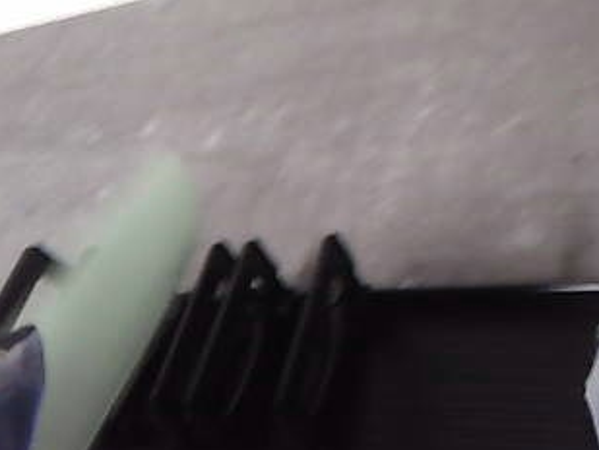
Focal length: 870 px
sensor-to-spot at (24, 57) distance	954 mm
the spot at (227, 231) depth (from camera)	623 mm
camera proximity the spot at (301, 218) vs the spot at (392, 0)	the spot at (301, 218)
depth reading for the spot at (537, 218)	506 mm
